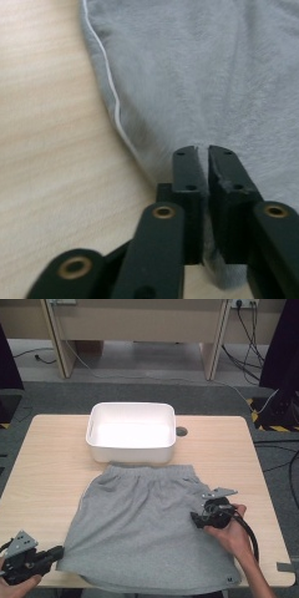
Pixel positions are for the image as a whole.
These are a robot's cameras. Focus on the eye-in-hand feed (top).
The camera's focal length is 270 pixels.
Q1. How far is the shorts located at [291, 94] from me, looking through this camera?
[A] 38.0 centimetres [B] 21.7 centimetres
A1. [B]

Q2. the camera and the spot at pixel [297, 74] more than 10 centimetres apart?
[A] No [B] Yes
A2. [B]

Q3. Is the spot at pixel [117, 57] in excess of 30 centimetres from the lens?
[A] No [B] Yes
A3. [A]

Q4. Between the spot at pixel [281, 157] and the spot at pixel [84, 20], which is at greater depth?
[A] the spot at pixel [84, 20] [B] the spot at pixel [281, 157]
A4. [A]

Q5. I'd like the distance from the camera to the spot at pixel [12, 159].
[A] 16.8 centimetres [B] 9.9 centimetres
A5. [A]

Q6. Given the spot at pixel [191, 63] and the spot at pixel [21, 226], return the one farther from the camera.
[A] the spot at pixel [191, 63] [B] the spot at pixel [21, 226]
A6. [A]

